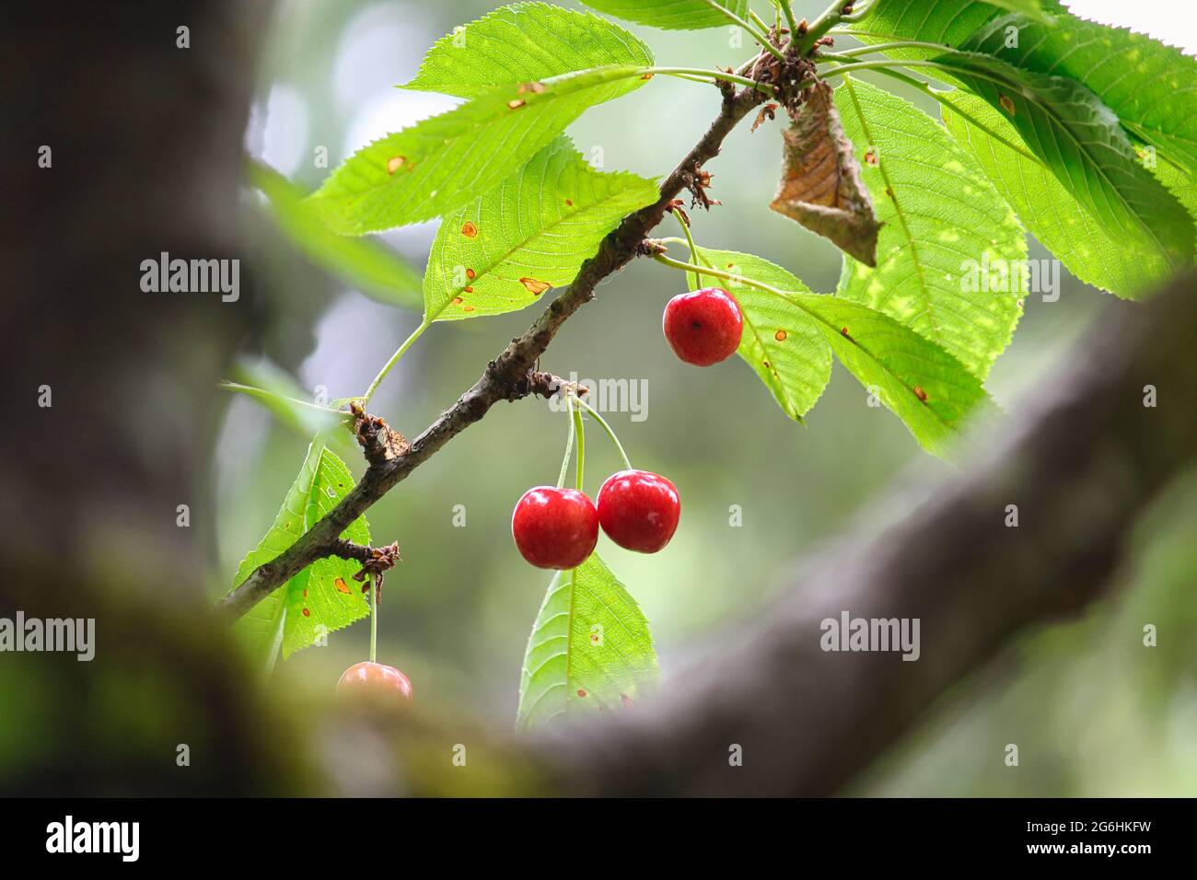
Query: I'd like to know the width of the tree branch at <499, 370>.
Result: 0.010m
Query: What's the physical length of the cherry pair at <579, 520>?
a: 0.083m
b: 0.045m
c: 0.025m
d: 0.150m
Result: b
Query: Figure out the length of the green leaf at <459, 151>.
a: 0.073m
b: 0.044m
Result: a
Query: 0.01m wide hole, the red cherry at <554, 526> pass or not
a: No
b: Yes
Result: a
